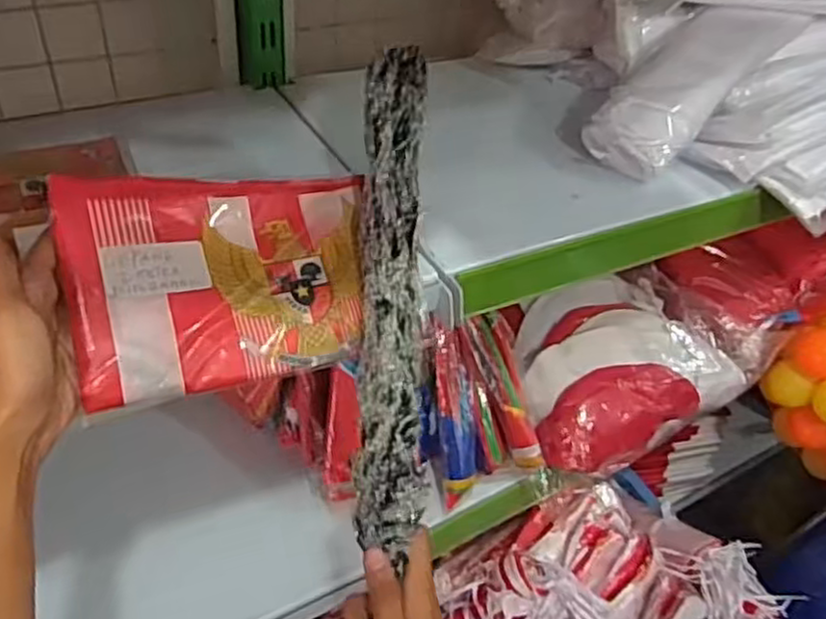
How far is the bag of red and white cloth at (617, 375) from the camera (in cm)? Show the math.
Edge pixels: (546, 464), (724, 353)
Physical size ≈ 24.3 cm
Apparent size = √((724 − 546)² + (464 − 353)²) = 210 px
Focal length ≈ 730 px
Depth = focal length × physical size / apparent size = 730 × 24.3 / 210 = 84.5 cm
